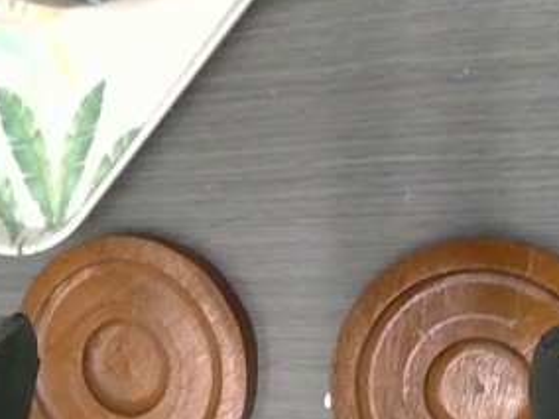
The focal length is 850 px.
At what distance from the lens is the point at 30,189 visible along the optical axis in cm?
36.7

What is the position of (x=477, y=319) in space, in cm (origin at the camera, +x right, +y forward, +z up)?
(7.0, 29.7, -3.9)

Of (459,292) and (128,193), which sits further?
(128,193)

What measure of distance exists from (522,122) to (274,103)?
3.68 inches

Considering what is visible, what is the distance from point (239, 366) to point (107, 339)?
6.1cm

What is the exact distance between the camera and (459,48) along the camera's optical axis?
30.6cm

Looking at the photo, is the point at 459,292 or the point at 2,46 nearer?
the point at 459,292

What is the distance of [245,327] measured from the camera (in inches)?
13.05

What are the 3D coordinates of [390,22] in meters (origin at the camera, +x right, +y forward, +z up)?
(0.041, 0.315, 0.068)

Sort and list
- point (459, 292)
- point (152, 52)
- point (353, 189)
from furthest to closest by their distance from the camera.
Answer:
point (152, 52), point (353, 189), point (459, 292)

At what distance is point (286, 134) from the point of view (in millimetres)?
330

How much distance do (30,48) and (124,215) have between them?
0.082m

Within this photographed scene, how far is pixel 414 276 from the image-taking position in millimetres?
304

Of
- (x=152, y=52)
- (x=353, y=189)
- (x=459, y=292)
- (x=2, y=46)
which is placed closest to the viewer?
(x=459, y=292)

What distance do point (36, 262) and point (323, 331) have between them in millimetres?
132

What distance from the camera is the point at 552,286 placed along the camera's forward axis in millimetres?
286

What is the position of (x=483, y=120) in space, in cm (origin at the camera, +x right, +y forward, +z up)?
(7.3, 30.4, 3.1)

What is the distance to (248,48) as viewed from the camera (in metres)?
0.334

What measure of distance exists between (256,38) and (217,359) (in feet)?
0.413

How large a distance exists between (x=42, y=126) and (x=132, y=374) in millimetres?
111

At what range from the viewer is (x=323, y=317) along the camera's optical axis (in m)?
0.326

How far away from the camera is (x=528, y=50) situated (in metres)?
0.298

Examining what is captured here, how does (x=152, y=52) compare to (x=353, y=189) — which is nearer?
(x=353, y=189)
